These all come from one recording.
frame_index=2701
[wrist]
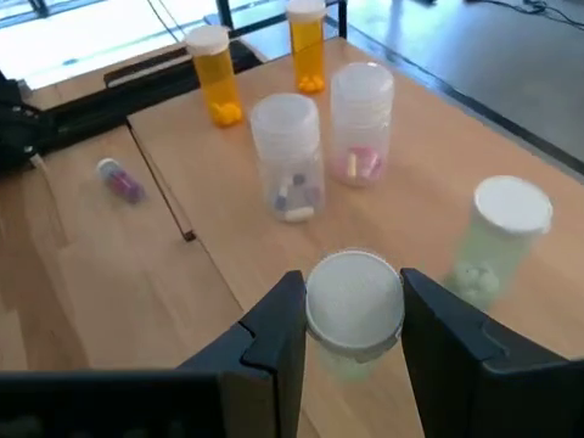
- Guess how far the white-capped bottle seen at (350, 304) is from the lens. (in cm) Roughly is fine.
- 10 cm.
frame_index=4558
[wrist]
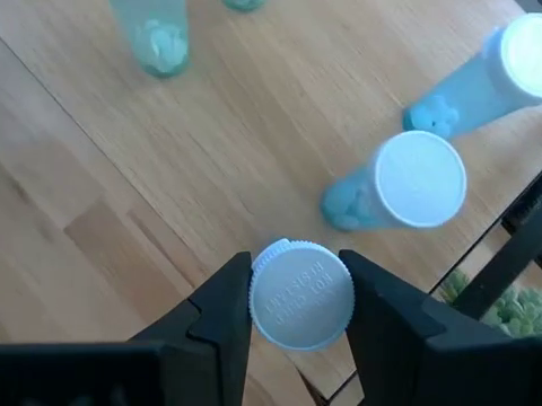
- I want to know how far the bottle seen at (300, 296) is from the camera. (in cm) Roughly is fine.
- 9 cm.
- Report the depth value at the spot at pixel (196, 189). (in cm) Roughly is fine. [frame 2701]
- 24 cm.
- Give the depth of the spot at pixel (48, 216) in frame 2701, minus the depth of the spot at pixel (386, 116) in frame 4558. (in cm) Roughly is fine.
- 28 cm.
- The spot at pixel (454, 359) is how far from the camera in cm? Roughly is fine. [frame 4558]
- 5 cm.
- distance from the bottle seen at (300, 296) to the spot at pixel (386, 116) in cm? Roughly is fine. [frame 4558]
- 11 cm.
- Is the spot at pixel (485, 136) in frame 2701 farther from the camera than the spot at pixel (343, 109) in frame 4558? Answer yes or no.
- Yes.
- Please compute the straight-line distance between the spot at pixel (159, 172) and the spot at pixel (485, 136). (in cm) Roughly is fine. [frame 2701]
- 21 cm.
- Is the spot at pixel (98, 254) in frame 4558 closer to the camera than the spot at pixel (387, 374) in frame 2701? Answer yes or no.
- No.
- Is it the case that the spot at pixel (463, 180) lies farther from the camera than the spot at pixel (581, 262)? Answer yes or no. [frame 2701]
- Yes.
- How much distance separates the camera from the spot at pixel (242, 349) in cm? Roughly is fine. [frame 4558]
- 8 cm.
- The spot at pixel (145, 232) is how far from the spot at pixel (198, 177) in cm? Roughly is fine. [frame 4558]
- 15 cm.
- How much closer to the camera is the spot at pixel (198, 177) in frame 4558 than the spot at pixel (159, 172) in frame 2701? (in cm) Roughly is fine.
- 10 cm.
